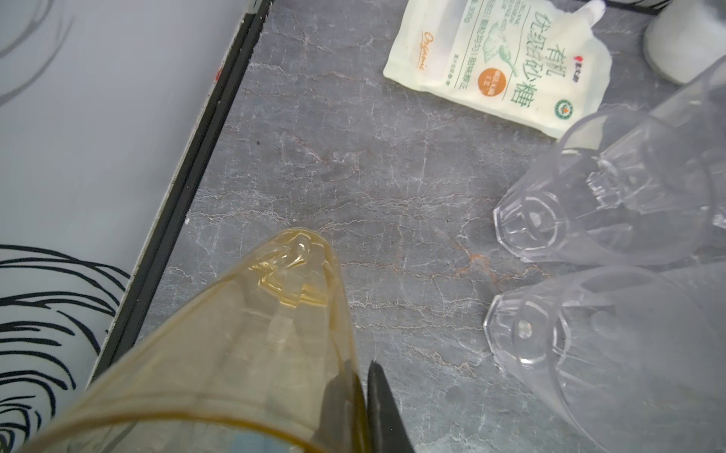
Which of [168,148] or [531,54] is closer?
[531,54]

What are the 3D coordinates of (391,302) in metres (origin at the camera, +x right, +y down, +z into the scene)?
(0.026, 0.057, 0.214)

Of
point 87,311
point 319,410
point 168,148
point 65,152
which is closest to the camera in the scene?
point 319,410

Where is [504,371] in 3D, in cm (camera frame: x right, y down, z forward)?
(11.4, 10.5, 20.1)

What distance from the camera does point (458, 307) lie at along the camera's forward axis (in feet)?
0.696

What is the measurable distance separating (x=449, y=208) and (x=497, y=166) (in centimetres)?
6.0

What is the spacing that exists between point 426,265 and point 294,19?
280 millimetres

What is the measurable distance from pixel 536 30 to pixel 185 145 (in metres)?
0.390

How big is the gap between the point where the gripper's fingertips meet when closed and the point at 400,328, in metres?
0.123

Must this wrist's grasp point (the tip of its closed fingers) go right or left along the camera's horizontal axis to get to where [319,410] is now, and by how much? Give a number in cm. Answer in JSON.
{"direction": "left", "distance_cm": 2.8}

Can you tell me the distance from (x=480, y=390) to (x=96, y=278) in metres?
0.353

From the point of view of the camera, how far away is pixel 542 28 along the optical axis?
24.9 centimetres

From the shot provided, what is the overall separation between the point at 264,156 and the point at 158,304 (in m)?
0.153

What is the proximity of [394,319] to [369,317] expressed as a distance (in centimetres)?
2.1

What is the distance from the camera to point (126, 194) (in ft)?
0.807

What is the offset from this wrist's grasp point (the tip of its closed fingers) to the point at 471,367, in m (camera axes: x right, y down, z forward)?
(0.089, 0.051, 0.109)

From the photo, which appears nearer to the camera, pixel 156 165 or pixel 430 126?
pixel 430 126

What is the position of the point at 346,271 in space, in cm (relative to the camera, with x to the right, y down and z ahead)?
(-1.2, 3.3, 22.0)

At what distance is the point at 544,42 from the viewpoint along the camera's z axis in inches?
9.67

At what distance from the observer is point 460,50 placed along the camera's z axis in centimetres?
24.6

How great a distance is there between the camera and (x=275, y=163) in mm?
243

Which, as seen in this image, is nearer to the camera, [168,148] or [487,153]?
[487,153]

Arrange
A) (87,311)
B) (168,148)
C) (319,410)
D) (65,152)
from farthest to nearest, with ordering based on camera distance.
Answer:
(168,148) > (87,311) > (65,152) > (319,410)

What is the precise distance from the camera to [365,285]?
21.8 centimetres

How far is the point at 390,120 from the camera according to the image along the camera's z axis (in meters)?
0.248

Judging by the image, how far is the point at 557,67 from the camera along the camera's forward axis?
240 millimetres

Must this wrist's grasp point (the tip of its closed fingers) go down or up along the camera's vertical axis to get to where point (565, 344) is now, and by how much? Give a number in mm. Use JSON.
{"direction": "down", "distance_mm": 35}
